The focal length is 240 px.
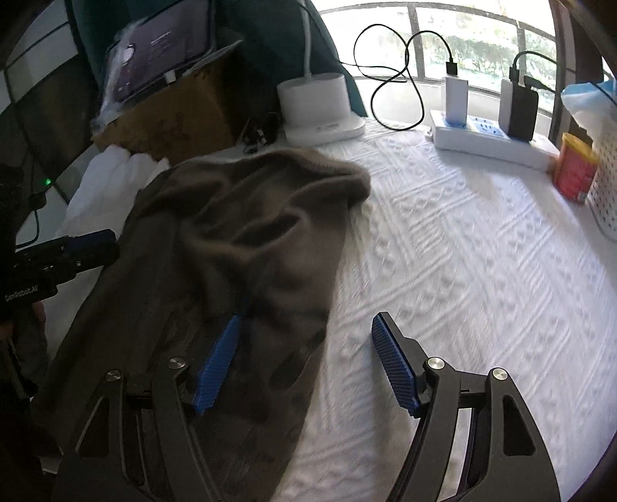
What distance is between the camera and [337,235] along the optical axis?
6.43 inches

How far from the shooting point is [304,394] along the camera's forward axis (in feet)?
0.35

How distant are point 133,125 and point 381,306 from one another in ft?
1.32

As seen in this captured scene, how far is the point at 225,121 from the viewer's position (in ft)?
0.92

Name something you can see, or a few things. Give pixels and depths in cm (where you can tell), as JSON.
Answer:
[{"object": "power strip", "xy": [481, 135], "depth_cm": 19.6}, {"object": "red can", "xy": [574, 170]}]

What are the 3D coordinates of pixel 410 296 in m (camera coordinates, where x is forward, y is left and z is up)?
(0.140, -0.068, -0.029)

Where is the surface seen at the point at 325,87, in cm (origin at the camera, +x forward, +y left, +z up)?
(24.6, -2.5, 20.5)

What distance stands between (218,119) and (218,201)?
17.2cm

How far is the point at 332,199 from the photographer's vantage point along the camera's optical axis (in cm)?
17.5

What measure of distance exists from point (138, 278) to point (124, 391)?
0.425 feet

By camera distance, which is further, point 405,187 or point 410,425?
point 405,187

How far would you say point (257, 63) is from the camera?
0.26 metres

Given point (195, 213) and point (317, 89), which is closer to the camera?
point (195, 213)

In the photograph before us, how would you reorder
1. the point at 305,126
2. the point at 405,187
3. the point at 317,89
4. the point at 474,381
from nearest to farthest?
1. the point at 474,381
2. the point at 405,187
3. the point at 317,89
4. the point at 305,126

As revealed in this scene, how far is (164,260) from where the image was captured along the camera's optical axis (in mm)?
166

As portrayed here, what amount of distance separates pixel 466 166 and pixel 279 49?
27.6 centimetres

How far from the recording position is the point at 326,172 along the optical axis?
0.18 meters

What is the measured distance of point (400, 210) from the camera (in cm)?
18.8
